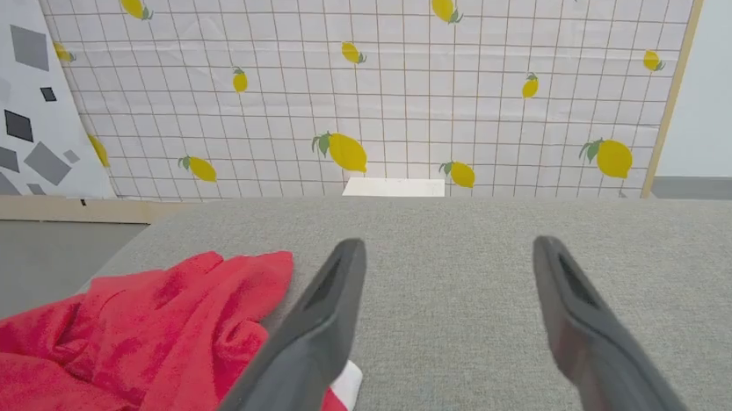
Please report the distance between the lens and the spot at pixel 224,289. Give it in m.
Approx. 0.263 m.
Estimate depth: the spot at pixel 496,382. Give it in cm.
Approx. 24.0 cm.
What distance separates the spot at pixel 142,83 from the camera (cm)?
Approx. 96.4 cm.
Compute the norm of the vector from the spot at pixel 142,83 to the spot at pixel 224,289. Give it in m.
Approx. 0.848 m.
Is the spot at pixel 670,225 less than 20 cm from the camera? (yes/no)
No.
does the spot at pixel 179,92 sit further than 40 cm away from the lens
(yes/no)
Yes.
